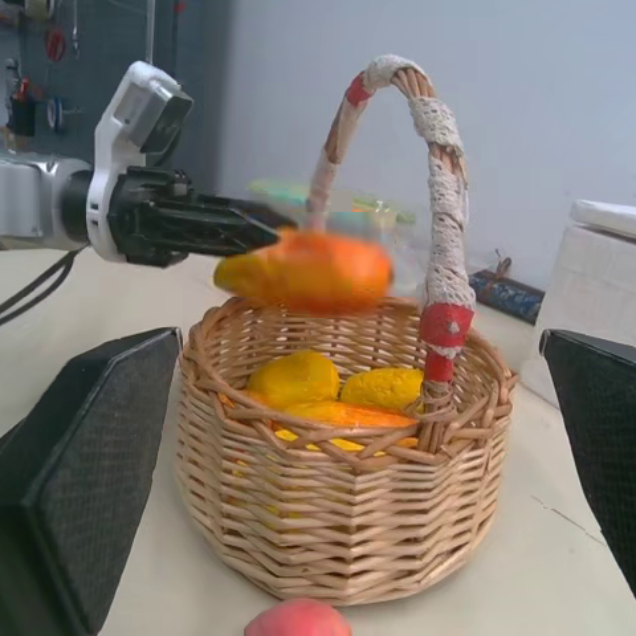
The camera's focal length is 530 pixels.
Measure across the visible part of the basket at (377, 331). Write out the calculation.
Actual span ≈ 18.3 cm
Edge pixels: (208, 311), (488, 345)
Apparent span = √((488 - 208)² + (345 - 311)²) = 282 px
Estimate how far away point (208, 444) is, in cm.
24.8
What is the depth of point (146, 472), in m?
0.083
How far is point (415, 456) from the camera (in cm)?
22.0
